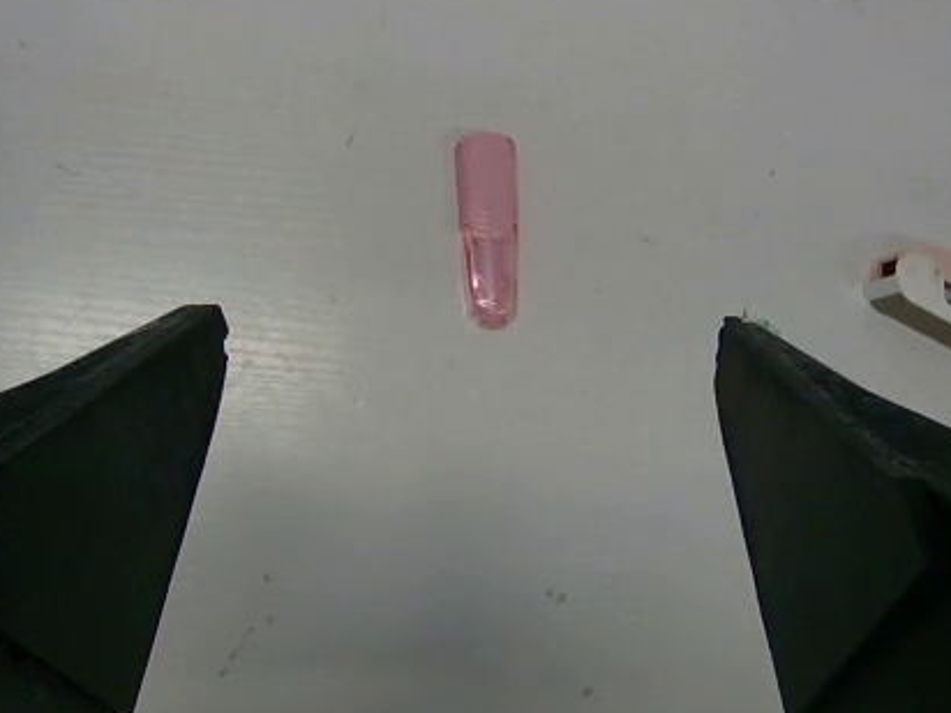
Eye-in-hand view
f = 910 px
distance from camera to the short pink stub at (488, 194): 0.40 m
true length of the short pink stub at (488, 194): 0.09 m
